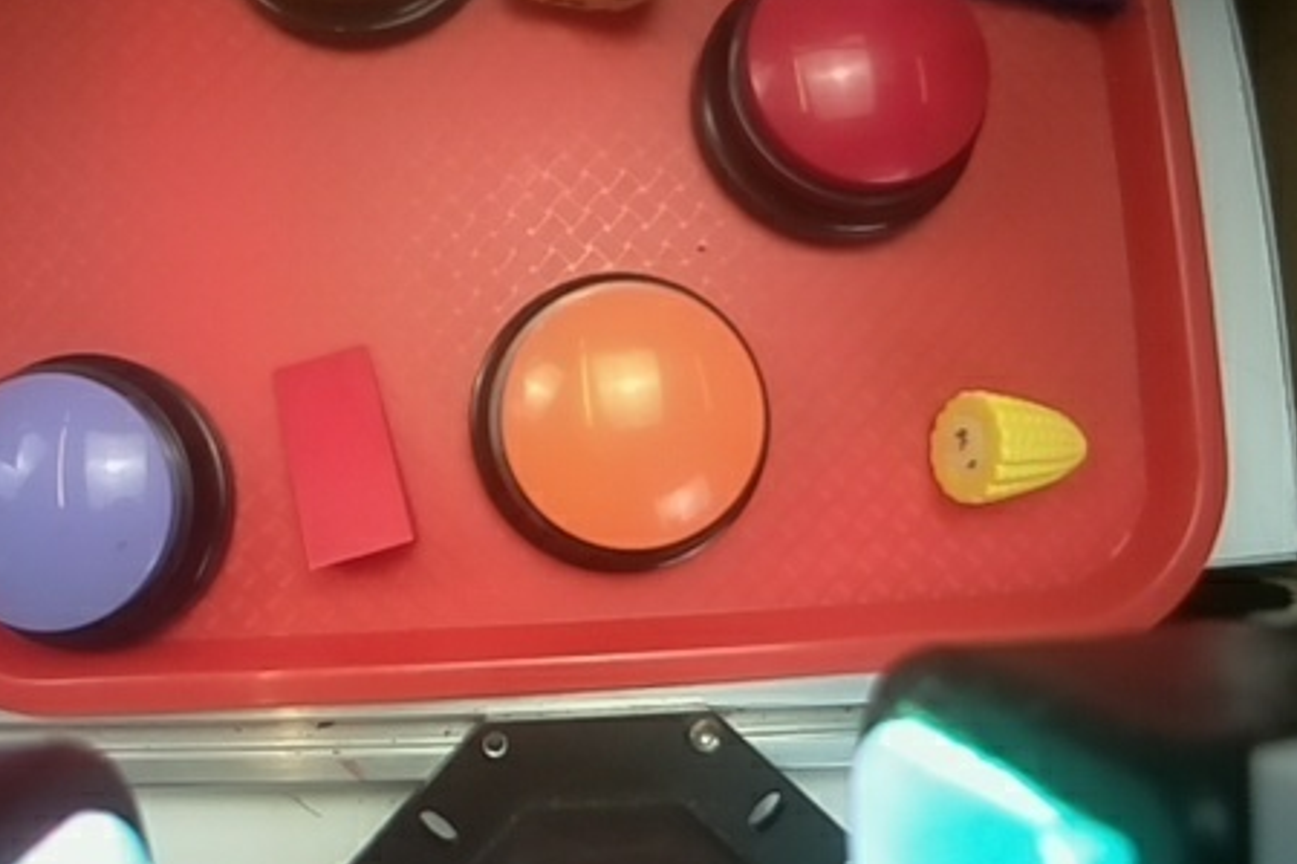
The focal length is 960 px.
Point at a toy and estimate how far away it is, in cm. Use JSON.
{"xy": [1006, 449], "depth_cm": 27.0}
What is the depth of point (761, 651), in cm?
28.1
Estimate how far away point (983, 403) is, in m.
0.275
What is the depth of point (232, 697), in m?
0.277
